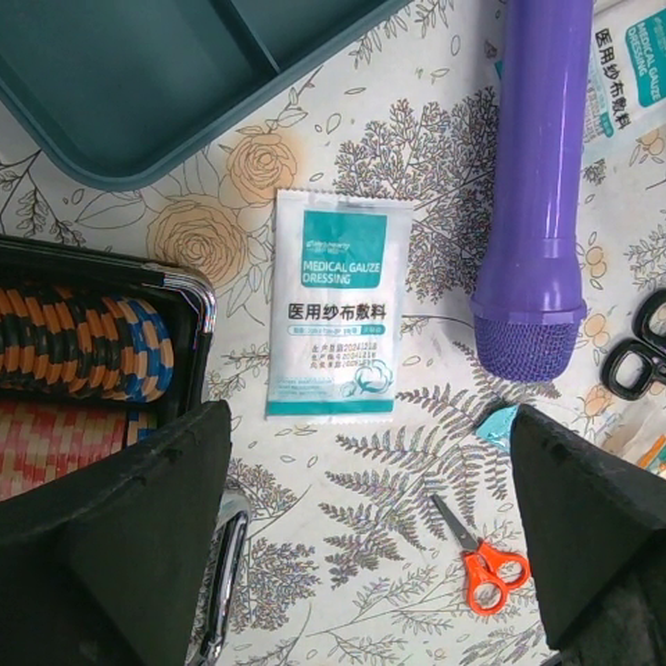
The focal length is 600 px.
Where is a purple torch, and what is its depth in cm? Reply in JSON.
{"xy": [529, 301], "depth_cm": 24.1}
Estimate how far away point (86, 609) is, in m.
0.075
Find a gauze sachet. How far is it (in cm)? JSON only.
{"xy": [340, 235], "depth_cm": 25.1}
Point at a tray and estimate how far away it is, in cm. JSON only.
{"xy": [124, 79], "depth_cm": 21.2}
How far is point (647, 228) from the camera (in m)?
0.297
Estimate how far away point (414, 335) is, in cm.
28.0
